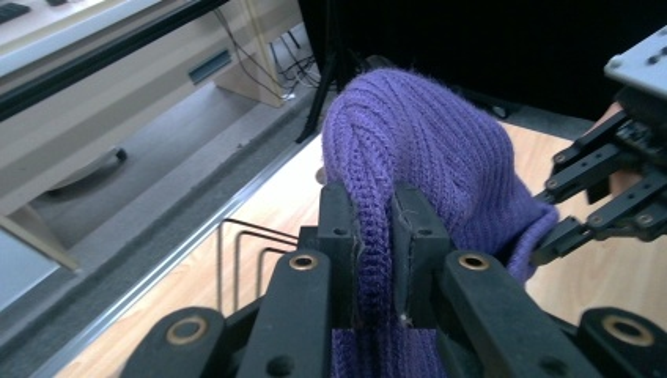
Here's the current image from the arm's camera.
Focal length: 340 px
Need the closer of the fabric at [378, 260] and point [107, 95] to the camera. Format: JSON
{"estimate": "fabric at [378, 260]"}
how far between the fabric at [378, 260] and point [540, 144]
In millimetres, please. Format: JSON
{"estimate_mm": 557}
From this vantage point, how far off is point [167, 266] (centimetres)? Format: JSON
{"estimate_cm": 123.7}
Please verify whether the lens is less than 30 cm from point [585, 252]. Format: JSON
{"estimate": false}
